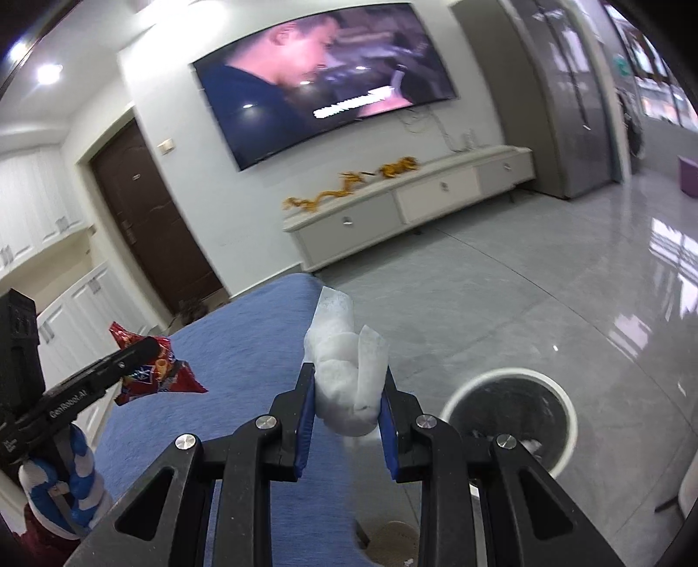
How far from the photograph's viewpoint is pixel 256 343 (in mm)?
426

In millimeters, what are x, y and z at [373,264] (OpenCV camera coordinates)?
(168, -230, 1577)

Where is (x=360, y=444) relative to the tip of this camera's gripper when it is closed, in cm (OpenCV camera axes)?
(4.2, 36.7, 56.3)

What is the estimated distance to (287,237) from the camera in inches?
66.04

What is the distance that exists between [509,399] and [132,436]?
727mm

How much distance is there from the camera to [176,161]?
4.166 ft

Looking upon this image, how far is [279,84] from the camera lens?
1.131 m

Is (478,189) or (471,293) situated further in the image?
(478,189)

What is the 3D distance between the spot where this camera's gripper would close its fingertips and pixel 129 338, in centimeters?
17.4

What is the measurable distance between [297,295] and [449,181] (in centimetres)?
136.9

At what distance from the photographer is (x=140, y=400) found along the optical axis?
0.426 metres

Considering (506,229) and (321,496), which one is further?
(506,229)

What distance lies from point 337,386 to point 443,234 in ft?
5.363

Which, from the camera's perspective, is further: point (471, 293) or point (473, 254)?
point (473, 254)

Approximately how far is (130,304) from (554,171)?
3.633 meters

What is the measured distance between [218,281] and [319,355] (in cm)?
249.0

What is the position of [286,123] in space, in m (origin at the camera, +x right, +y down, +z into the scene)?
(-0.333, -1.031, 1.269)

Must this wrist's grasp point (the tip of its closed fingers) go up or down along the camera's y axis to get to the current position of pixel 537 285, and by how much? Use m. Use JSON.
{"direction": "up", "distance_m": 0.109}

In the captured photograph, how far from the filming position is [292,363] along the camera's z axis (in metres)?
0.349

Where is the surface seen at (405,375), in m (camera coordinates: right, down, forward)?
(0.200, 0.236, 0.843)

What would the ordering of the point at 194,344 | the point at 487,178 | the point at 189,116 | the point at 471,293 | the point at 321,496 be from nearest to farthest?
the point at 321,496, the point at 194,344, the point at 471,293, the point at 189,116, the point at 487,178

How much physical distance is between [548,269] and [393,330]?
0.768 m

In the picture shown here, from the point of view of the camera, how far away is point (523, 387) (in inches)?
16.01

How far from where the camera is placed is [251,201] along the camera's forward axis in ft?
4.961

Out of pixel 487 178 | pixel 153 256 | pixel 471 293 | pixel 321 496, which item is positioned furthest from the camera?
pixel 153 256

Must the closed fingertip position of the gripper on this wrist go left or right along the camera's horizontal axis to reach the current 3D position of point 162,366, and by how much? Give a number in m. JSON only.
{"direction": "left", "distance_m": 0.147}

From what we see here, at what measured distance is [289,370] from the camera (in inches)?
13.45
